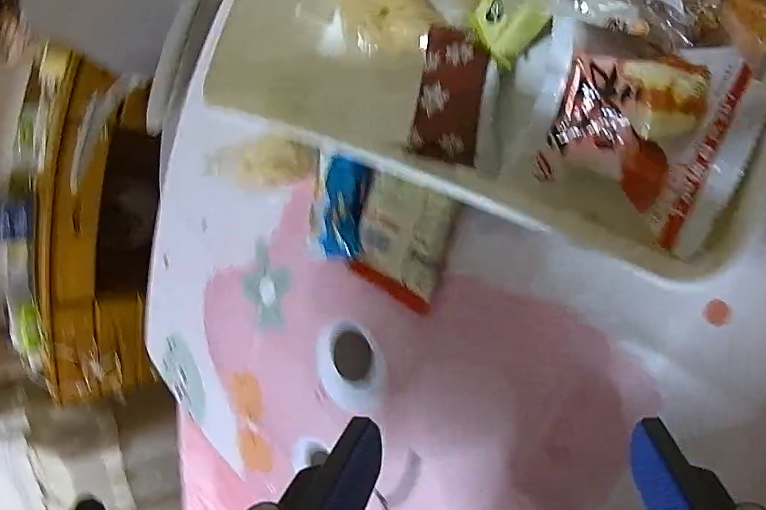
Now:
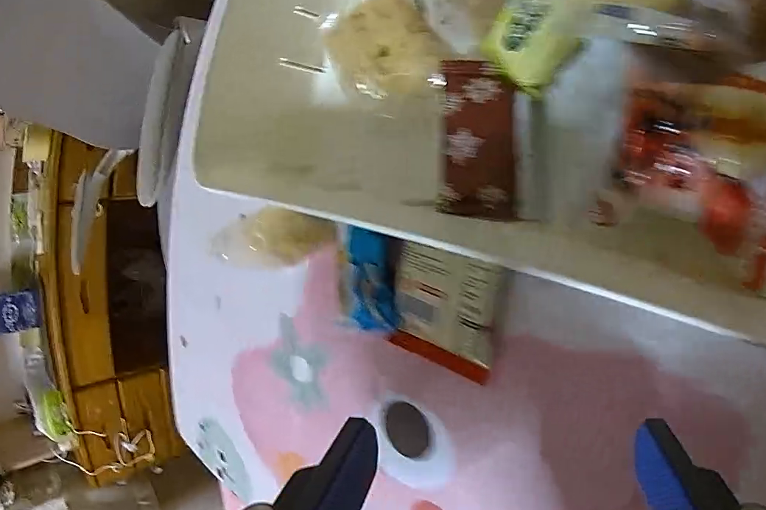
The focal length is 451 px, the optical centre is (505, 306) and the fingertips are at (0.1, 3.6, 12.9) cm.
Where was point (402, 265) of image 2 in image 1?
[369, 198]
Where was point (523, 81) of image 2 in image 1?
[496, 50]
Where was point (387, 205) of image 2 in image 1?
[364, 140]
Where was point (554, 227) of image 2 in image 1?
[502, 178]
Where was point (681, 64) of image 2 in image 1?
[620, 43]
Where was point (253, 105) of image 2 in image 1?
[265, 44]
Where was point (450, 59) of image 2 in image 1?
[439, 25]
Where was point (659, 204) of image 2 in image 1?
[586, 160]
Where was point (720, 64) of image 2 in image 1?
[661, 49]
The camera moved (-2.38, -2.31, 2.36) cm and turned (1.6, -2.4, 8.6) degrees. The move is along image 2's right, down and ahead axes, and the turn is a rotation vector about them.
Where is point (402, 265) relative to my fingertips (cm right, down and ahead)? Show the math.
In image 1: (369, 198)
Lens distortion: too large to triangulate
Depth ≈ 24.5 cm
Right of the camera ≈ -5.8 cm
Down from the camera ≈ -2.3 cm
From the fingertips = (right, down, depth) - fingertips = (-5.8, -2.3, 24.5) - (0.1, 3.6, 12.9) = (-5.9, -5.9, 11.6) cm
If I closed now, would that point be between the fingertips? no
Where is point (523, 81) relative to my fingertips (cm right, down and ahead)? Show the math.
In image 1: (496, 50)
Lens distortion: too large to triangulate
Depth ≈ 18.5 cm
Right of the camera ≈ 0.8 cm
Down from the camera ≈ -10.2 cm
From the fingertips = (right, down, depth) - fingertips = (0.8, -10.2, 18.5) - (0.1, 3.6, 12.9) = (0.7, -13.8, 5.6) cm
If I closed now, would that point be between the fingertips? no
